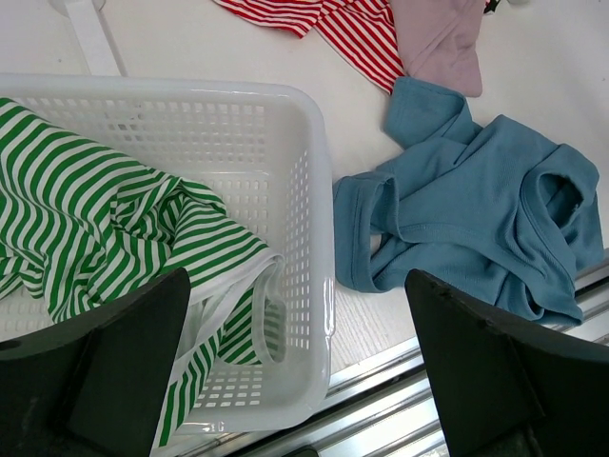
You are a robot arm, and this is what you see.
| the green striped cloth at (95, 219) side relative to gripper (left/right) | left |
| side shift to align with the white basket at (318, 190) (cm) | right by 1.1 |
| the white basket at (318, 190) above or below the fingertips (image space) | above |
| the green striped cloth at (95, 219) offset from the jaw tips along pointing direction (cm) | 8.5 |
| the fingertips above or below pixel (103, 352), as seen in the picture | above |
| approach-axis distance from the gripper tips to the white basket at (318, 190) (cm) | 13.2 |
